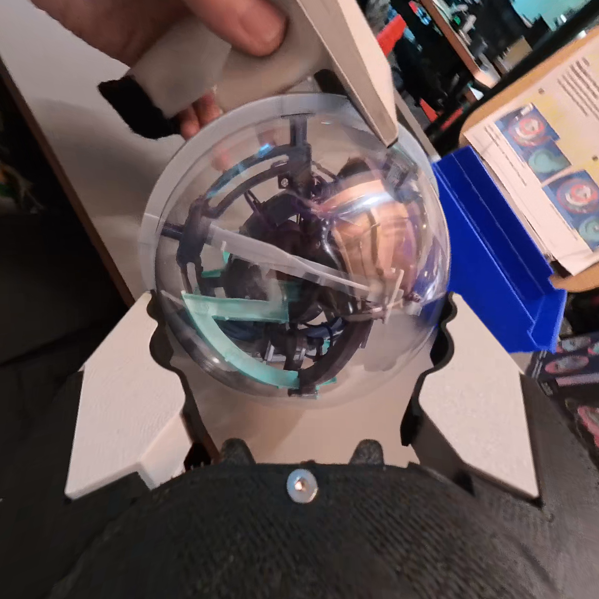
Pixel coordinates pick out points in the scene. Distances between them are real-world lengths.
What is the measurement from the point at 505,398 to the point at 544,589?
0.129 feet

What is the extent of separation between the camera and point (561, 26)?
0.604 meters

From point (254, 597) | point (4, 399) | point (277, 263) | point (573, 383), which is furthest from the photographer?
point (573, 383)

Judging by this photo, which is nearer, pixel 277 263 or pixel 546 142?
pixel 277 263

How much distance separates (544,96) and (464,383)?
572 millimetres

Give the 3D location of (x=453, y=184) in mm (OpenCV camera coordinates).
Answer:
(268, -200, 454)

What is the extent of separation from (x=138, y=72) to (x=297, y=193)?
0.121 meters

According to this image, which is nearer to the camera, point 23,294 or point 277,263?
point 277,263

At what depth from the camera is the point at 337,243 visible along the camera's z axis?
9.9 cm

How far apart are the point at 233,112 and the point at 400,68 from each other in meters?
2.708

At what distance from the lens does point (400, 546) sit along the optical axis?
0.042 meters

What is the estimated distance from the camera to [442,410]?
6.7 cm

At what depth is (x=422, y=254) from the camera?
0.105m

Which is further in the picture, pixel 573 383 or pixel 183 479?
pixel 573 383

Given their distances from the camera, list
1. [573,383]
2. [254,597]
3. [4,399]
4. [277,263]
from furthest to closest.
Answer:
1. [573,383]
2. [4,399]
3. [277,263]
4. [254,597]

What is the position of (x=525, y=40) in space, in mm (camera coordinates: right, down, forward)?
(2115, -2417, 2456)

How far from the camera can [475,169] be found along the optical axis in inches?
16.84

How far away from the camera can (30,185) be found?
47.6cm

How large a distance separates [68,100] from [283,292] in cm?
25.3

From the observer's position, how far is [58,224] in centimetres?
22.5

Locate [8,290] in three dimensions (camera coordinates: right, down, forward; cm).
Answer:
(-20.4, -0.6, 18.6)

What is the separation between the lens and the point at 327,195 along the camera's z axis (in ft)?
0.324

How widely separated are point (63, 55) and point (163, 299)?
10.30 inches
